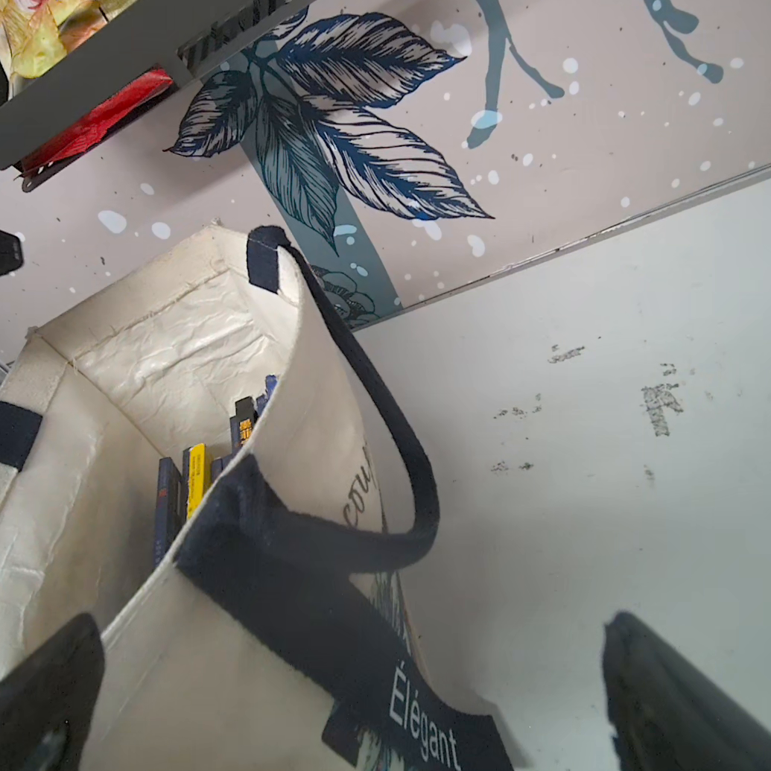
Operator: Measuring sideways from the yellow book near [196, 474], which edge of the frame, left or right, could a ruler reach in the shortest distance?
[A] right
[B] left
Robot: B
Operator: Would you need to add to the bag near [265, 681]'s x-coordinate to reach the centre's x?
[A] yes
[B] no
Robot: A
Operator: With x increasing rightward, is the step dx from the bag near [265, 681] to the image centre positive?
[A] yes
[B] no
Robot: A
